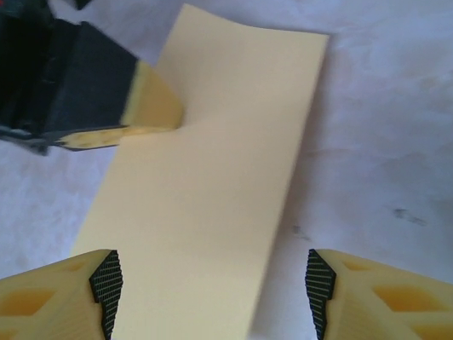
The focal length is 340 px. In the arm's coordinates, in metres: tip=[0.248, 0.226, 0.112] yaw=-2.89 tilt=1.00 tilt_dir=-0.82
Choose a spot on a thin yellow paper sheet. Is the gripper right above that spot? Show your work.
Thin yellow paper sheet: pixel (188, 205)
Where the gripper would land: (333, 268)
Error right in the image ~ -0.062 m
Error up in the image ~ 0.032 m
Image right, in the arm's axes = (cos(yaw), sin(yaw)) = (cos(-2.89), sin(-2.89)) = (-0.969, -0.249)
Image up, in the arm's axes = (-sin(yaw), cos(yaw)) = (0.249, -0.969)
Move = error right * image right + error up * image up = -0.062 * (-0.969, -0.249) + 0.032 * (0.249, -0.969) = (0.068, -0.016) m
Goal = tip + move = (0.248, 0.226) + (0.068, -0.016) = (0.316, 0.210) m
Length of the move = sqrt(0.068**2 + (-0.016)**2) = 0.070 m
Lined up (within 0.02 m)? 0.070 >= 0.02, so no
